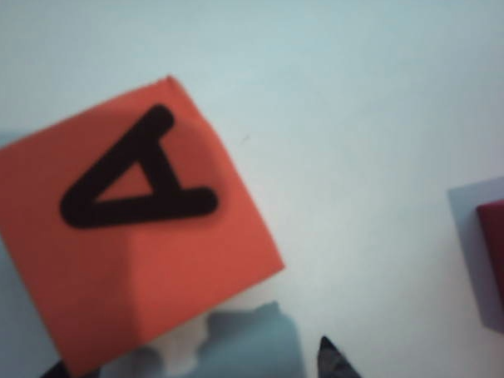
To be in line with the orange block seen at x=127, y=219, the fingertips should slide 1.4 cm left.
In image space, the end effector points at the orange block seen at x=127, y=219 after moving up.
